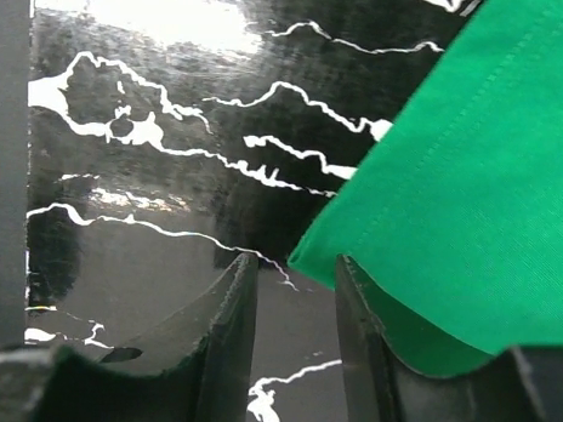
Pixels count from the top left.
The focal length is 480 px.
Range to pixel 424,35? 129 mm.
What's the depth of pixel 518,166 in this frame? 141 mm.
Depth to pixel 409,110, please. 137 mm.
camera to pixel 120,257 distance pls 157 mm.
I'm wondering how far pixel 41,144 is from pixel 120,257. 42 mm.
What is the direct line distance between pixel 424,35 and pixel 518,166? 50 mm.
